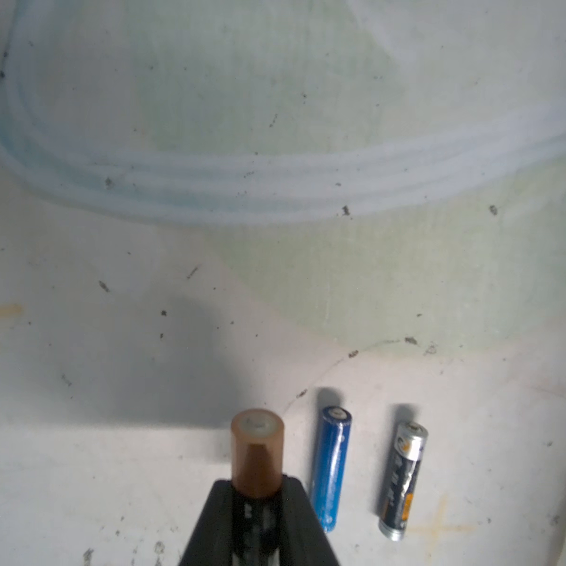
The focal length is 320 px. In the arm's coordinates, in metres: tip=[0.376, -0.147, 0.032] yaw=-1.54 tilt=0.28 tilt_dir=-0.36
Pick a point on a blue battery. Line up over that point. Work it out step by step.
Blue battery: pixel (332, 464)
Where the gripper would land: (257, 478)
Gap right in the picture: about 0.027 m
Gap up in the picture: about -0.007 m (measured parallel to the ground, though from here the point appears above the landing spot)
Picture right, in the arm's axes = (cos(yaw), sin(yaw)) = (cos(-1.54), sin(-1.54)) = (0.031, -1.000)
Picture up, in the arm's axes = (-sin(yaw), cos(yaw)) = (1.000, 0.031)
Move = gap right * picture right + gap up * picture up = 0.027 * (0.031, -1.000) + (-0.007) * (1.000, 0.031) = (-0.006, -0.027) m
New position = tip + move = (0.376, -0.147) + (-0.006, -0.027) = (0.370, -0.174) m
Length of the move = sqrt((-0.006)^2 + (-0.027)^2) = 0.028 m
Lined up to begin with (within 0.02 m)? 0.028 >= 0.02, so no
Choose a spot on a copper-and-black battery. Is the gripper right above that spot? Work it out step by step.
Copper-and-black battery: pixel (256, 455)
Where the gripper would land: (257, 478)
Gap right in the picture: about -0.002 m
Gap up in the picture: about 0.015 m
Picture right, in the arm's axes = (cos(yaw), sin(yaw)) = (cos(-1.54), sin(-1.54)) = (0.031, -1.000)
Picture up, in the arm's axes = (-sin(yaw), cos(yaw)) = (1.000, 0.031)
Move = gap right * picture right + gap up * picture up = -0.002 * (0.031, -1.000) + 0.015 * (1.000, 0.031) = (0.015, 0.002) m
New position = tip + move = (0.376, -0.147) + (0.015, 0.002) = (0.391, -0.145) m
Length of the move = sqrt(0.015^2 + 0.002^2) = 0.015 m
Lined up (within 0.02 m)? 0.015 < 0.02, so yes
